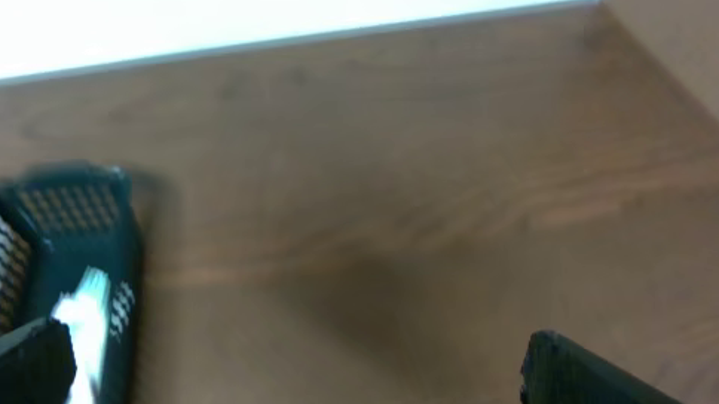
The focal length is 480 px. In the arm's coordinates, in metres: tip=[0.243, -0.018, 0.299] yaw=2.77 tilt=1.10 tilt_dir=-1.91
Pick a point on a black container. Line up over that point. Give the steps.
Black container: at (48, 272)
Spot straight below the gripper: below the image
Offset right in the image ≈ -0.252 m
Offset up in the image ≈ 0.183 m
Image right, in the arm's axes = (cos(yaw), sin(yaw)) = (cos(2.77), sin(2.77)) = (-0.932, 0.363)
Image up, in the arm's axes = (-sin(yaw), cos(yaw)) = (-0.363, -0.932)
Move = offset right * image right + offset up * image up = -0.252 * (-0.932, 0.363) + 0.183 * (-0.363, -0.932) = (0.168, -0.262) m
New position = tip + move = (0.243, -0.018) + (0.168, -0.262) = (0.411, -0.280) m
Length of the move = sqrt(0.168^2 + (-0.262)^2) = 0.311 m
Lined up before moving (within 0.02 m)? 0.311 >= 0.02, so no
